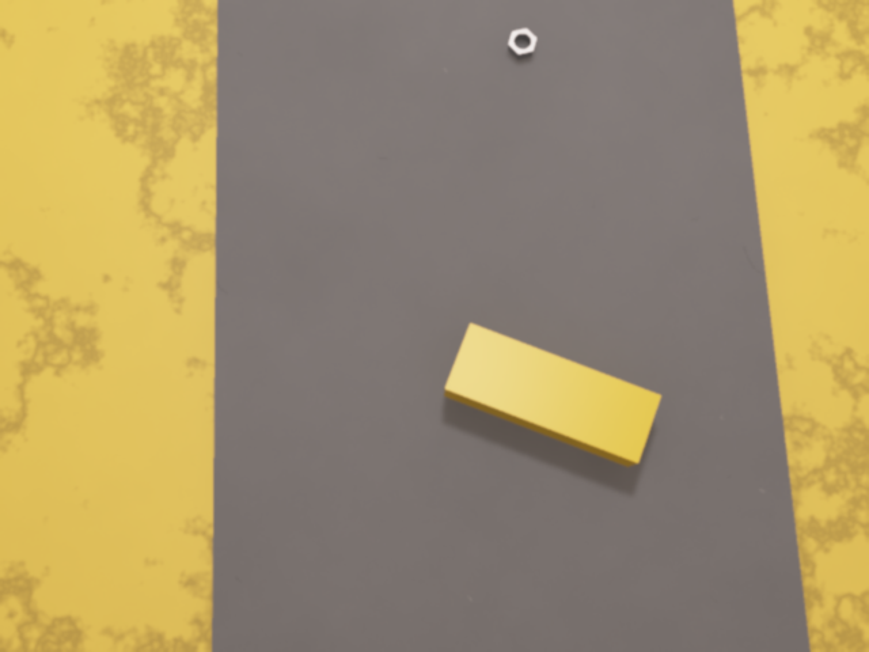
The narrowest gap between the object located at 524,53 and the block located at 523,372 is 111 mm.
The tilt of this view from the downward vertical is 13 degrees.
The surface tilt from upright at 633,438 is 90 degrees.
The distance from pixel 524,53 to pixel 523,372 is 128 mm.
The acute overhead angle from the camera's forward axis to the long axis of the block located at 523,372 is 72 degrees.
